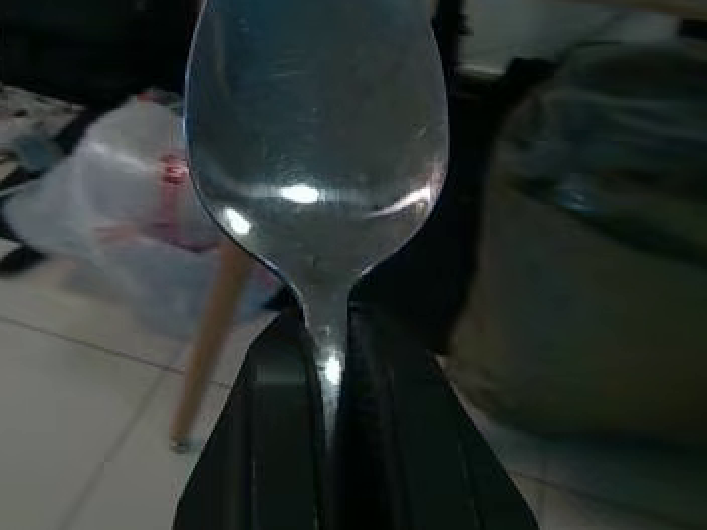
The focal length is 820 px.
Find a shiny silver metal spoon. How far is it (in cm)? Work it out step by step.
Pixel: (316, 101)
Endpoints: (189, 164), (446, 164)
Size in the image = 446 - 189 = 257 px
Real size: about 3.7 cm
Depth = focal length * real size / size in the image = 820 * 3.7 / 257 = 11.8 cm
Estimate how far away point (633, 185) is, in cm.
86.1
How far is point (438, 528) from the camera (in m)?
0.068
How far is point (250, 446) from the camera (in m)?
0.075
